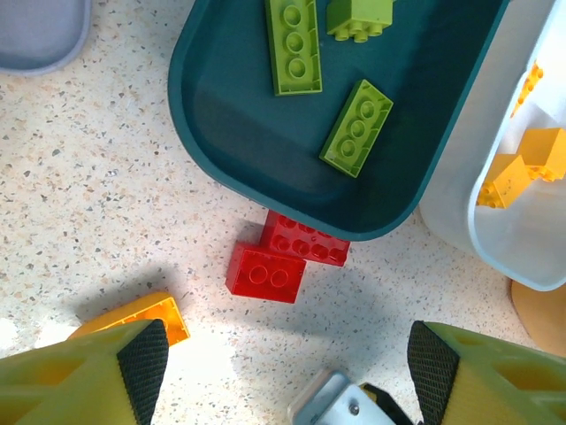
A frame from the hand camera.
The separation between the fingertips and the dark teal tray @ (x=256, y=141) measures 165mm.
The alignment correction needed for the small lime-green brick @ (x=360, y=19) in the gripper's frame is 44mm right and 83mm up.
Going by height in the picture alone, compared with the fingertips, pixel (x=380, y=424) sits lower.
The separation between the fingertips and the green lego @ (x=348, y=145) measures 187mm.
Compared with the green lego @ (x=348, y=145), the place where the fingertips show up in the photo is lower.
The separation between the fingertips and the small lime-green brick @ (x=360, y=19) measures 204mm.
